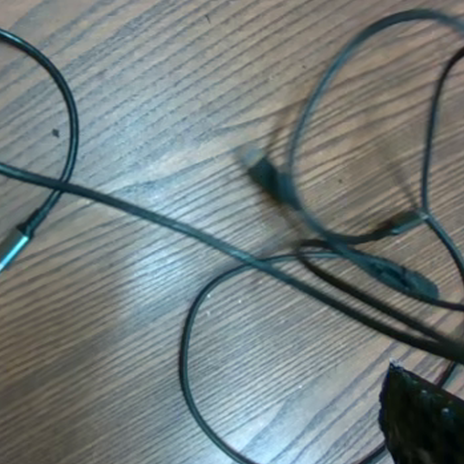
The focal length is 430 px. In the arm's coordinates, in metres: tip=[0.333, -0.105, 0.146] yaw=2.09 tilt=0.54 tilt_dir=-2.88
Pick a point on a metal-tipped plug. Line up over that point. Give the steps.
Metal-tipped plug: at (9, 247)
Where the gripper would land: (135, 309)
Gap right in the picture ≈ -0.069 m
Gap up in the picture ≈ 0.035 m
Picture right, in the arm's axes = (cos(yaw), sin(yaw)) = (cos(2.09), sin(2.09)) = (-0.496, 0.868)
Picture up, in the arm's axes = (-sin(yaw), cos(yaw)) = (-0.868, -0.496)
Move = gap right × picture right + gap up × picture up = -0.069 × (-0.496, 0.868) + 0.035 × (-0.868, -0.496) = (0.004, -0.077) m
Target = tip + move = (0.333, -0.105) + (0.004, -0.077) = (0.337, -0.182) m
Length of the move = √(0.004² + (-0.077)²) = 0.077 m
Lined up before moving (within 0.02 m)? 0.077 ≥ 0.02, so no
